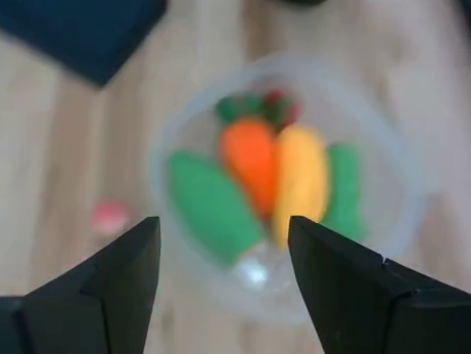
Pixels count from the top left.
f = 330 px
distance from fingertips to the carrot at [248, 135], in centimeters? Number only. 13.9
